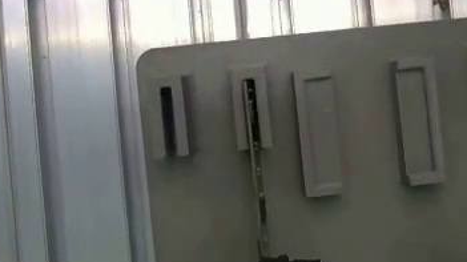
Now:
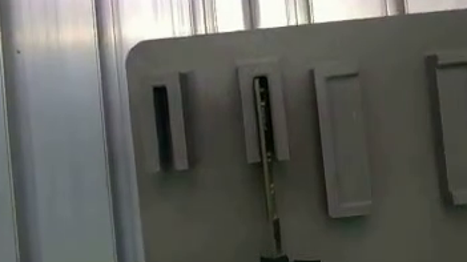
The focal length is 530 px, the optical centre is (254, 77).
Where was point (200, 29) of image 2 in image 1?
[198, 39]
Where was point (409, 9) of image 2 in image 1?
[375, 22]
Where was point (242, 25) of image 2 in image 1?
[235, 35]
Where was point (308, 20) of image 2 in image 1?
[290, 31]
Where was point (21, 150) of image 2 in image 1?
[48, 141]
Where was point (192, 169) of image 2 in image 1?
[192, 155]
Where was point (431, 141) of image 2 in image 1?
[393, 133]
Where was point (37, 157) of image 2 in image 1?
[61, 147]
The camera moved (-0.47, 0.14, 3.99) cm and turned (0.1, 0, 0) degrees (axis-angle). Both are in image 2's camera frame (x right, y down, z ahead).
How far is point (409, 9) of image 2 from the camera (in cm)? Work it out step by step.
In image 1: (375, 22)
Lens distortion: small
Corrected for the turn = (375, 22) rotated by (-0.1, 0, 0) degrees = (375, 23)
Shift in x = 375 - 409 = -34 px
Pixels from centre = 375 - 254 = 121 px
Depth = (focal length * move right - pixels from centre * move ahead) / shift = (530 * (-0.47) - 121 * 3.99) / (-34) = (-249.1 - 482.79) / (-34) = -731.89 / (-34) = 21.5 cm
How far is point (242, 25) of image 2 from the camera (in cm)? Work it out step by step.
In image 1: (235, 35)
Lens distortion: small
Corrected for the turn = (235, 35) rotated by (-0.1, 0, 0) degrees = (235, 36)
Shift in y = 36 - 25 = 11 px
Pixels from centre = 36 - 77 = -41 px
Depth = (focal length * move down - pixels from centre * move ahead) / shift = (530 * 0.14 - (-41) * 3.99) / 11 = (74.2 - (-163.59)) / 11 = 237.79 / 11 = 21.6 cm
